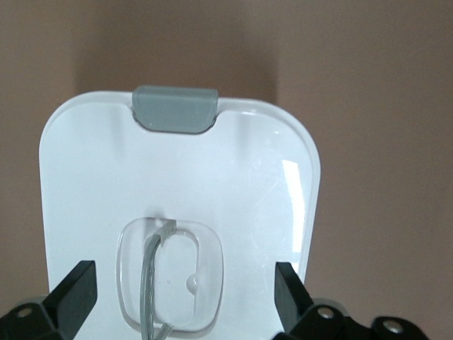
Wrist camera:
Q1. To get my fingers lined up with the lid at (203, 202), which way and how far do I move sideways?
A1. 0.9 cm right

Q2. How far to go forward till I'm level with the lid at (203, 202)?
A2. ~9.0 cm

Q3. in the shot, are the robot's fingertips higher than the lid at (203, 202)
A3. No

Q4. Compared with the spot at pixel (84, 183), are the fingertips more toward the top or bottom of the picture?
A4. Bottom

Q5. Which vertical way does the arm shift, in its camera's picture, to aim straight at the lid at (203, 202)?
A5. Up

